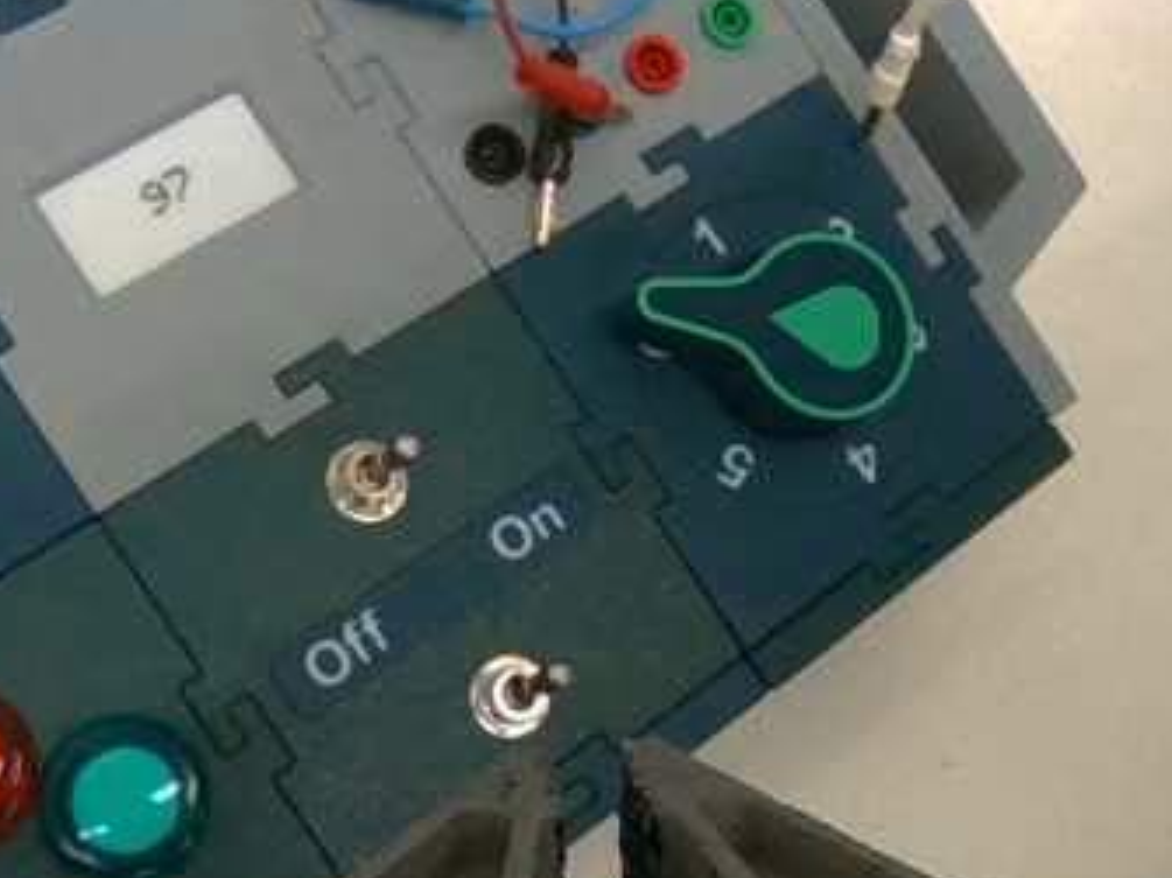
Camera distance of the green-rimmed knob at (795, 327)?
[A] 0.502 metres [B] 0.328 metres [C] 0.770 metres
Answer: [B] 0.328 metres
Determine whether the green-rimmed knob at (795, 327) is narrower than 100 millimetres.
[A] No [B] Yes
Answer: [B] Yes
